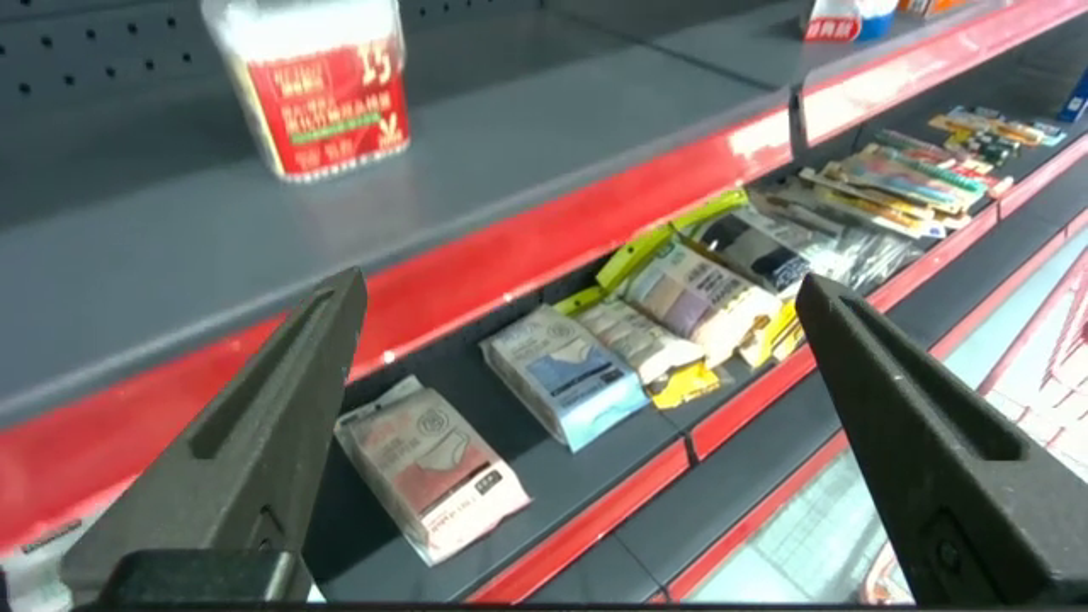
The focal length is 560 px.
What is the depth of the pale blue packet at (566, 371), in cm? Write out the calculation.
Actual span ≈ 12.8 cm
Opposite edges: (529, 407), (598, 341)
Span in the image = √((598 - 529)² + (407 - 341)²) = 95 px
Depth = focal length × actual span / span in the image = 560 × 12.8 / 95 = 75.5 cm
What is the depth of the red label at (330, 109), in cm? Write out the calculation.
Actual span ≈ 7.5 cm
Opposite edges: (266, 121), (403, 96)
Span in the image = √((403 - 266)² + (121 - 96)²) = 139 px
Depth = focal length × actual span / span in the image = 560 × 7.5 / 139 = 30.2 cm
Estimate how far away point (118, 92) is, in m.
0.43
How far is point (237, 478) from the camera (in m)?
0.08
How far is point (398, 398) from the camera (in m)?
0.73
